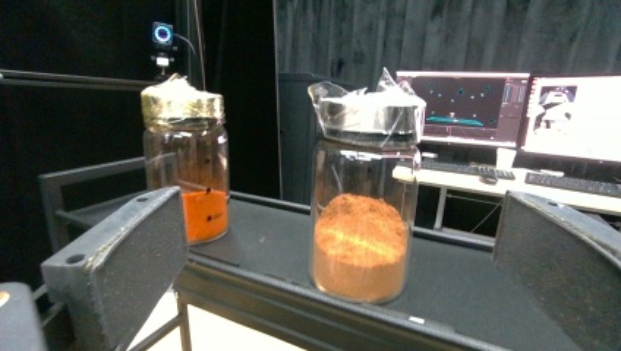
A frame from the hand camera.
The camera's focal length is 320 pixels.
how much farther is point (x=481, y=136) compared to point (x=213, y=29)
0.29 m
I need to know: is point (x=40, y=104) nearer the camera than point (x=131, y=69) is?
yes
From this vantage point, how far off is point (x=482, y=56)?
1.73 m
